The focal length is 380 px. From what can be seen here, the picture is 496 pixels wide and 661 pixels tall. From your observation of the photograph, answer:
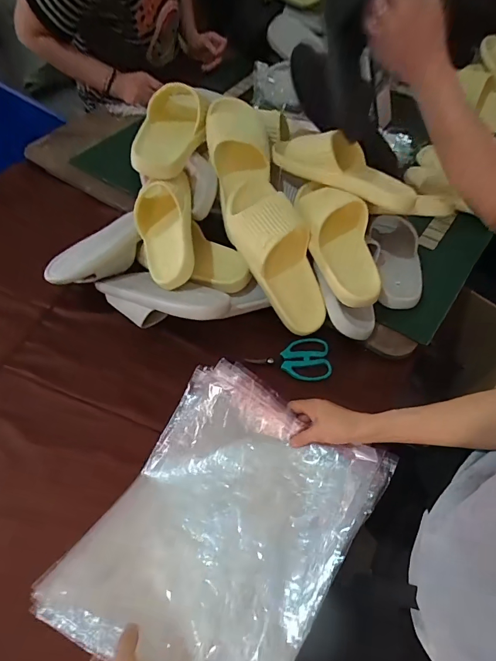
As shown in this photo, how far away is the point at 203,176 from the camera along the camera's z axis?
2.467 feet

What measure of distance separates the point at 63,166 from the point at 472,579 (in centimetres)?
109.2

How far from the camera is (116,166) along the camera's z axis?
1.055 meters

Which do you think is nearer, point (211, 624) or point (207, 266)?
point (211, 624)

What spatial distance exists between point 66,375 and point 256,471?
370mm

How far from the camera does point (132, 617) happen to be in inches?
15.71

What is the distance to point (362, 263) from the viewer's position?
64.6cm

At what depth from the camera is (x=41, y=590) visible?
405 millimetres

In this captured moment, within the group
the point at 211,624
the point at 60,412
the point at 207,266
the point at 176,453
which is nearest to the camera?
the point at 211,624

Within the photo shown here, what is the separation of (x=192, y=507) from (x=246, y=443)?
12.0 centimetres

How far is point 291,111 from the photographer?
1.056 meters

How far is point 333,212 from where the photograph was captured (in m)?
0.651

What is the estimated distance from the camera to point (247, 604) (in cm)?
41.9

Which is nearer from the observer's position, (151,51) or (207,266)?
(207,266)

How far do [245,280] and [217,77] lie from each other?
3.083 ft

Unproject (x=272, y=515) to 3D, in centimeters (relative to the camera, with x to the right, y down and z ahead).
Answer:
(3.6, 26.9, 48.9)

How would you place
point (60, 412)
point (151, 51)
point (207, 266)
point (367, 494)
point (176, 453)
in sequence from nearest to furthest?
point (367, 494), point (176, 453), point (60, 412), point (207, 266), point (151, 51)

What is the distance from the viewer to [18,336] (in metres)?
0.716

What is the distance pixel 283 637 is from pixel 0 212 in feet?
3.174

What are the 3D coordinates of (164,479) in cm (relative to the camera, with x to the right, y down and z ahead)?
(-12.1, 22.3, 51.8)

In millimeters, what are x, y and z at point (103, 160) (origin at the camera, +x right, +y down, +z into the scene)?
(-341, -377, 1044)

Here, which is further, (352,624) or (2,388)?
(2,388)

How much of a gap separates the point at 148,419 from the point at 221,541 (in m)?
0.230
